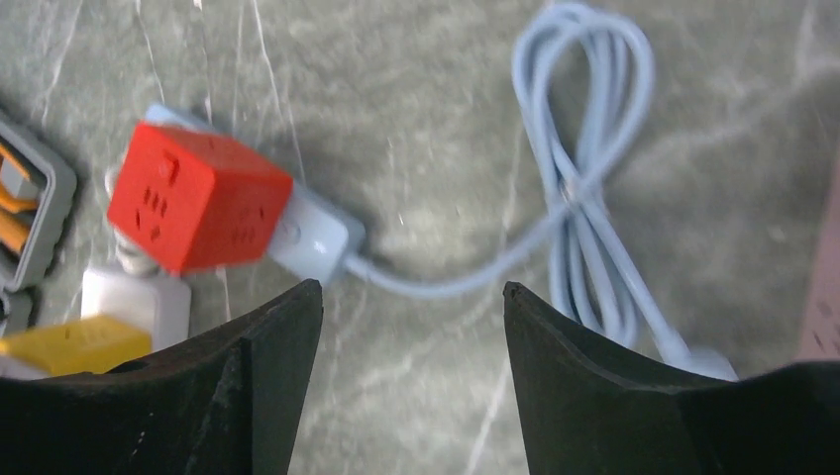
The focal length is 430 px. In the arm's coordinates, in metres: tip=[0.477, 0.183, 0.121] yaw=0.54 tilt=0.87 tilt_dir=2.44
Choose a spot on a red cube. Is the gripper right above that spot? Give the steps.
Red cube: at (199, 198)
Spot straight below the gripper: (484, 258)
Offset right in the image ≈ -0.114 m
Offset up in the image ≈ 0.033 m
Image right, in the arm's axes = (cos(yaw), sin(yaw)) = (cos(0.54), sin(0.54)) = (0.858, 0.514)
Image up, in the arm's axes = (-sin(yaw), cos(yaw)) = (-0.514, 0.858)
Move = offset right * image right + offset up * image up = -0.114 * (0.858, 0.514) + 0.033 * (-0.514, 0.858) = (-0.115, -0.030) m
Target = tip + move = (0.477, 0.183) + (-0.115, -0.030) = (0.362, 0.153) m
Distance to move = sqrt((-0.115)^2 + (-0.030)^2) = 0.119 m
Lined up (within 0.02 m)? 0.119 >= 0.02, so no
